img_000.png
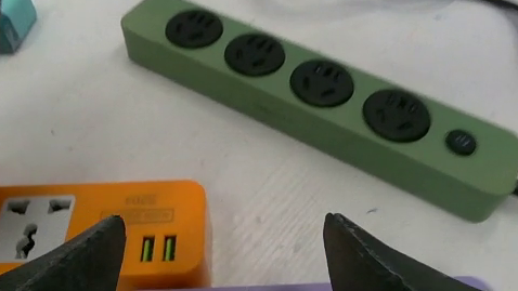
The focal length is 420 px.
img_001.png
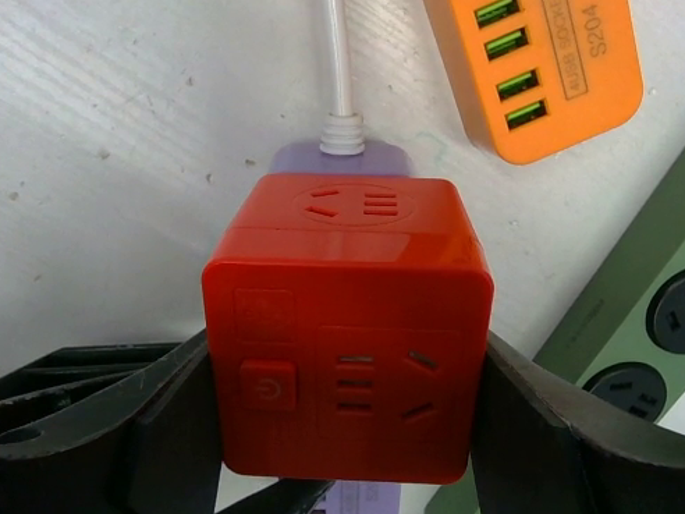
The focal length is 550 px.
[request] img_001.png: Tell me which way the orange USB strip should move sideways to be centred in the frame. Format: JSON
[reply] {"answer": "left"}
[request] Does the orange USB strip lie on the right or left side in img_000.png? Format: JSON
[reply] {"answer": "left"}
